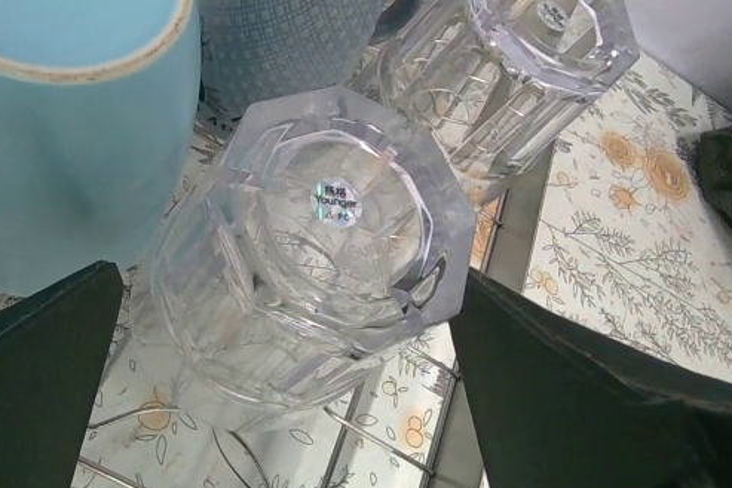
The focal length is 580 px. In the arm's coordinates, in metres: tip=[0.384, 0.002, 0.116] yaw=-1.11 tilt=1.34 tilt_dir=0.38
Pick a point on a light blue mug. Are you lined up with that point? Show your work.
Light blue mug: pixel (18, 0)
Spot straight below the gripper: (189, 360)
Offset right in the picture ~ -0.067 m
Offset up in the picture ~ 0.033 m
Picture right, in the arm's axes = (cos(yaw), sin(yaw)) = (cos(-1.11), sin(-1.11)) = (0.445, -0.896)
Picture up, in the arm's axes = (-sin(yaw), cos(yaw)) = (0.896, 0.445)
Move = offset right * picture right + offset up * picture up = -0.067 * (0.445, -0.896) + 0.033 * (0.896, 0.445) = (0.000, 0.075) m
New position = tip + move = (0.384, 0.002) + (0.000, 0.075) = (0.384, 0.077) m
Length of the move = sqrt(0.000**2 + 0.075**2) = 0.075 m
Lined up (within 0.02 m)? 0.075 >= 0.02, so no
